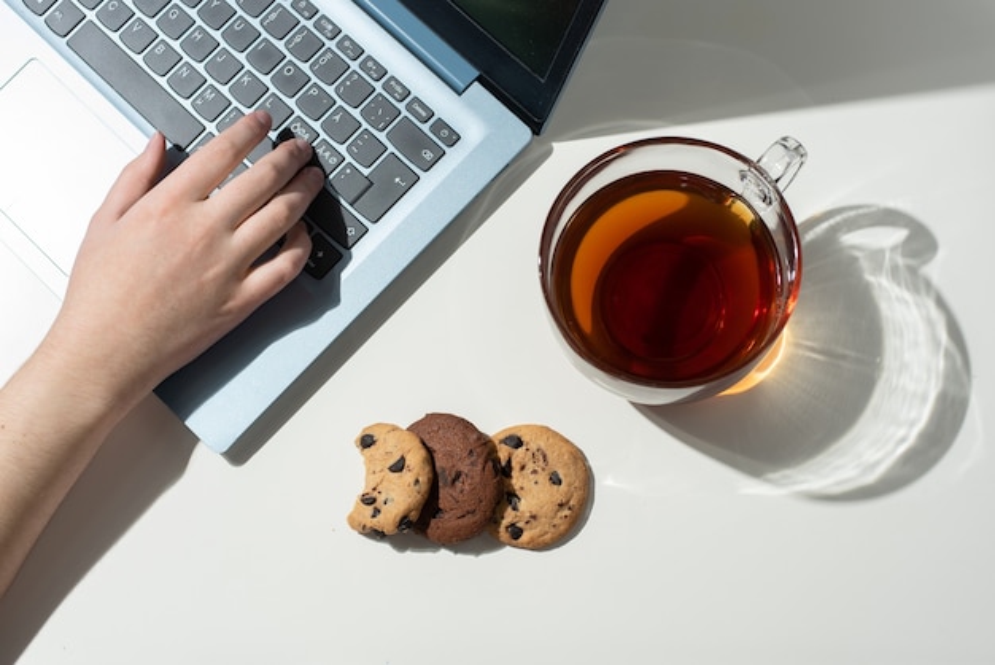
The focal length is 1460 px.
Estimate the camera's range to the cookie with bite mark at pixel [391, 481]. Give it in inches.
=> It's 31.0 inches away.
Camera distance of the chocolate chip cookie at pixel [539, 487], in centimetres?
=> About 80.4 centimetres from the camera.
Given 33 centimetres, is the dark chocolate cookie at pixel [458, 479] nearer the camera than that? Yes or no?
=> No
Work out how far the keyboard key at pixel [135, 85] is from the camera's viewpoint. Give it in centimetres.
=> It's about 82.9 centimetres away.
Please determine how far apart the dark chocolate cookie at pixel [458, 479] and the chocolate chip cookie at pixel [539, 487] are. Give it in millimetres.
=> Roughly 45 millimetres.
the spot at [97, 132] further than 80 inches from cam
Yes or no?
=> No
